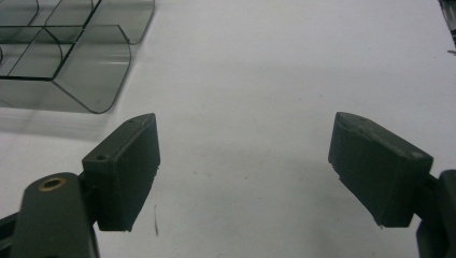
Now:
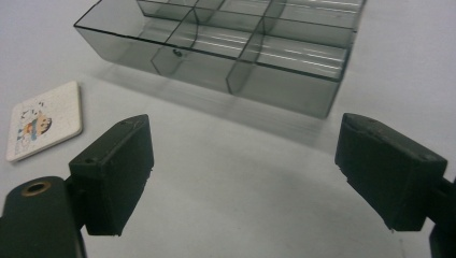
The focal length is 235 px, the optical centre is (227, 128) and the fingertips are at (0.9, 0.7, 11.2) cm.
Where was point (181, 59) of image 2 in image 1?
out of view
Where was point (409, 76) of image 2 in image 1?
[186, 58]
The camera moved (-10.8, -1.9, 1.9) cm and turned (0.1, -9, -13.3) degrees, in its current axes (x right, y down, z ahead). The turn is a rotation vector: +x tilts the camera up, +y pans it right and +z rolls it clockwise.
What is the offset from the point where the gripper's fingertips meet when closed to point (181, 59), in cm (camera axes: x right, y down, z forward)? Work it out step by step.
In image 1: out of view, so can't triangulate
Depth by eye ≈ 14.1 cm
Right of the camera = (x − centre x) × depth / focal length = (181 − 227) × 14.1 / 235 = -2.8 cm
Down from the camera = (y − centre y) × depth / focal length = (59 − 128) × 14.1 / 235 = -4.1 cm
From the fingertips = (right, down, depth) − fingertips = (-2.8, -4.1, 14.1) − (0.9, 0.7, 11.2) = (-3.7, -4.8, 2.9) cm
Between the fingers? no
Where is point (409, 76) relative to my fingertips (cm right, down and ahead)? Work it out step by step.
In image 1: (186, 58)
Lens distortion: small
Without the rotation = (186, 58) rotated by (-0.1, 9, 13.3) degrees = (240, 56)
Parallax in x = 240 − 409 = -169 px
Pixels from centre = 240 − 227 = 13 px
Depth = (focal length × move right − pixels from centre × move ahead) / parallax = (235 × (-10.8) − 13 × 1.9) / (-169) = (-2538 − 24.7) / (-169) = -2562.7 / (-169) = 15.2 cm
Right of the camera = (x − centre x) × depth / focal length = (409 − 227) × 15.2 / 235 = 11.8 cm
Down from the camera = (y − centre y) × depth / focal length = (76 − 128) × 15.2 / 235 = -3.4 cm
From the fingertips = (right, down, depth) − fingertips = (11.8, -3.4, 15.2) − (0.9, 0.7, 11.2) = (10.9, -4.1, 4.0) cm
Between the fingers? no
